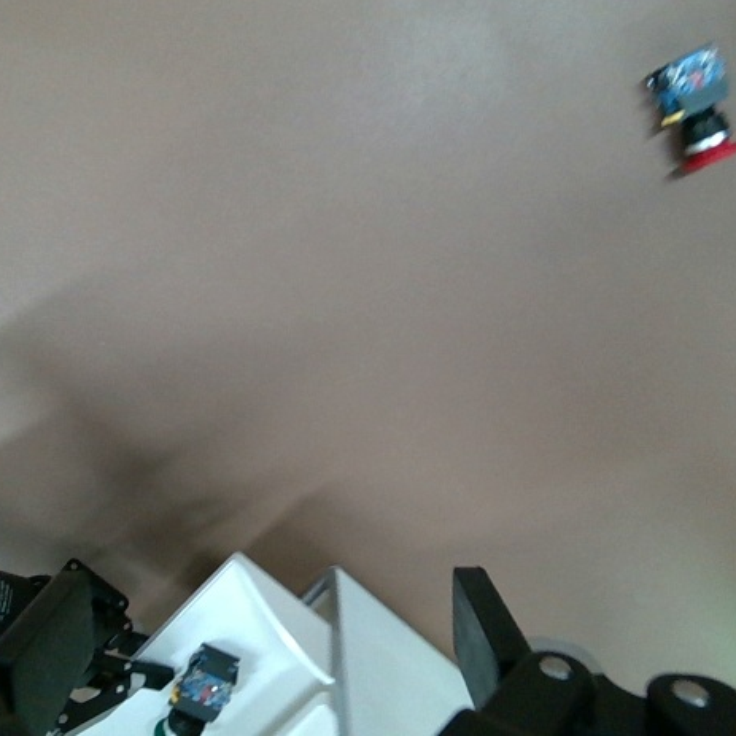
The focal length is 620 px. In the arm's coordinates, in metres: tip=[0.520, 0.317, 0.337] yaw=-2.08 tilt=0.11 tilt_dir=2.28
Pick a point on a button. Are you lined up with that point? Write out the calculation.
Button: pixel (205, 681)
Spot straight below the gripper: (310, 338)
Gap right in the picture ≈ -0.075 m
Gap up in the picture ≈ -0.231 m
Picture right, in the arm's axes = (cos(yaw), sin(yaw)) = (cos(-2.08), sin(-2.08)) = (-0.487, -0.873)
Picture up, in the arm's axes = (-sin(yaw), cos(yaw)) = (0.873, -0.487)
Move = gap right × picture right + gap up × picture up = -0.075 × (-0.487, -0.873) + (-0.231) × (0.873, -0.487) = (-0.165, 0.178) m
Target = tip + move = (0.520, 0.317) + (-0.165, 0.178) = (0.355, 0.495) m
Length of the move = √((-0.165)² + 0.178²) = 0.243 m
Lined up (within 0.02 m)? 0.243 ≥ 0.02, so no
